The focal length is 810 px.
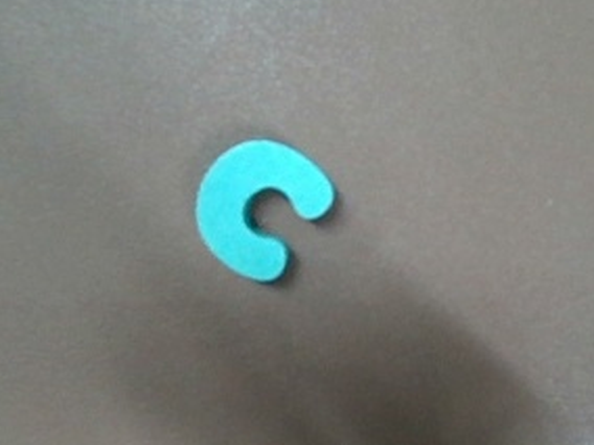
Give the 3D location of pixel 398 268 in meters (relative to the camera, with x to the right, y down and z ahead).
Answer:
(0.020, 0.009, 0.155)

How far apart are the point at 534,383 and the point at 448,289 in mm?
25

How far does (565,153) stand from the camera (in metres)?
0.151

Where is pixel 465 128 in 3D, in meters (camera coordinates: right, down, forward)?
(0.031, -0.017, 0.153)

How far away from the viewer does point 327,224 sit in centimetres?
15.6

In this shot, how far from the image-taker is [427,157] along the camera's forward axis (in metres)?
0.154

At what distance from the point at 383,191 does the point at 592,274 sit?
0.043 meters

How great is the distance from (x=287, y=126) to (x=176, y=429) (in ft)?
0.207

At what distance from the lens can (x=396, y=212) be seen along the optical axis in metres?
0.154

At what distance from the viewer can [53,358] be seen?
0.162 metres

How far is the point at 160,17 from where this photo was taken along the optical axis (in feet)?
0.517

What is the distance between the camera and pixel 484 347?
15.4 cm

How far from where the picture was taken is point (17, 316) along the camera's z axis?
0.162 meters

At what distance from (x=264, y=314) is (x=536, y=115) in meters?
0.063

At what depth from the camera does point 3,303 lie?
0.534 feet

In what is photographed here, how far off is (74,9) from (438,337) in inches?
3.60

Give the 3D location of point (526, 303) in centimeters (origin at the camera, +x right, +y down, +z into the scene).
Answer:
(4.4, 1.6, 15.3)

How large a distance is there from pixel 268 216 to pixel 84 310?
1.61 inches
